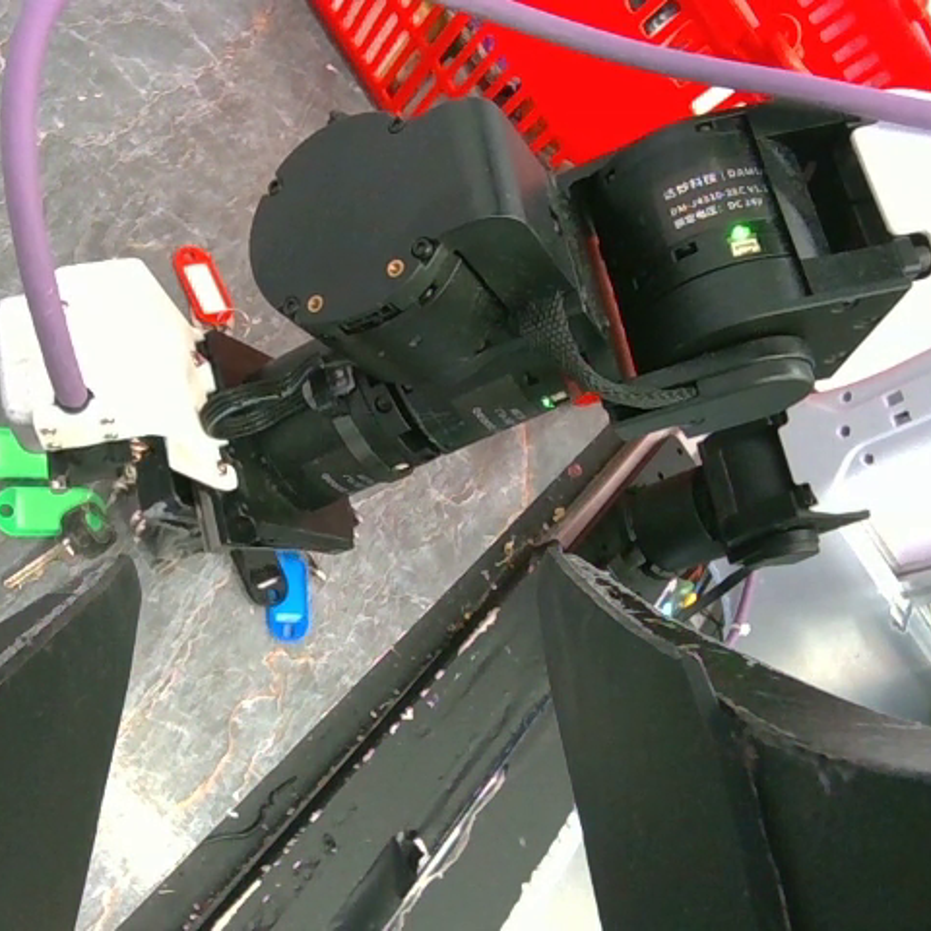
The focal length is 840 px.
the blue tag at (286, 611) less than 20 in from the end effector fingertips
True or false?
true

